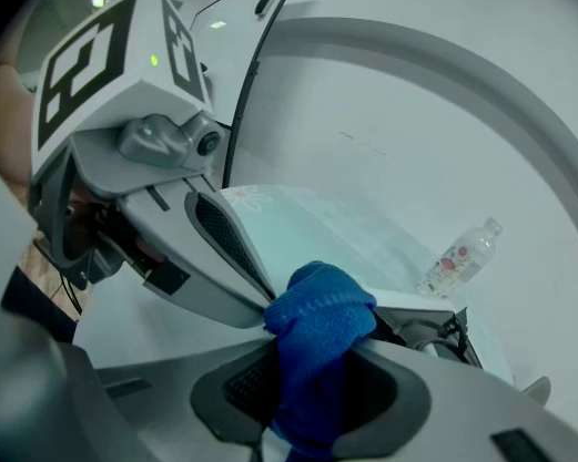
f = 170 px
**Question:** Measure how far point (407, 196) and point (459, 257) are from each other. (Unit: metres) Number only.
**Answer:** 0.454

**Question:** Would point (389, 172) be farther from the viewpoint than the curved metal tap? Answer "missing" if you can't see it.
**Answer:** missing

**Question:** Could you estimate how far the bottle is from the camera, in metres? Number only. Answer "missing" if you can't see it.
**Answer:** 0.228

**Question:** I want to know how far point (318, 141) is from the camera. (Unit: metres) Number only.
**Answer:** 0.801

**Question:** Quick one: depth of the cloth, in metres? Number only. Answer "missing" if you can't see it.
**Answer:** 0.073

